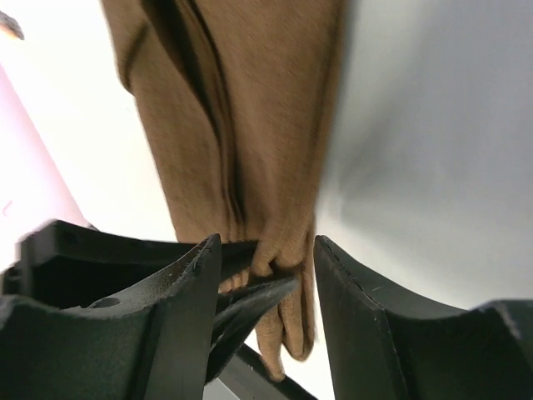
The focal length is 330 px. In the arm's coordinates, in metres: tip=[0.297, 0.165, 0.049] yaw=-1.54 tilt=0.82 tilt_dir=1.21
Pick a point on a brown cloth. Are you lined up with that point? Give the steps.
Brown cloth: pixel (231, 79)
Going straight down, the gripper lands at: (300, 207)
Offset right in the picture ~ -0.042 m
Offset up in the picture ~ 0.055 m
Picture right, in the arm's axes = (cos(yaw), sin(yaw)) = (cos(-1.54), sin(-1.54)) = (0.031, -1.000)
Picture up, in the arm's axes = (-sin(yaw), cos(yaw)) = (1.000, 0.031)
Move = offset right * picture right + offset up * picture up = -0.042 * (0.031, -1.000) + 0.055 * (1.000, 0.031) = (0.054, 0.044) m
Target = tip + move = (0.297, 0.165) + (0.054, 0.044) = (0.351, 0.209) m
Distance to move = sqrt(0.054**2 + 0.044**2) = 0.070 m
Lined up (within 0.02 m)? 0.070 >= 0.02, so no
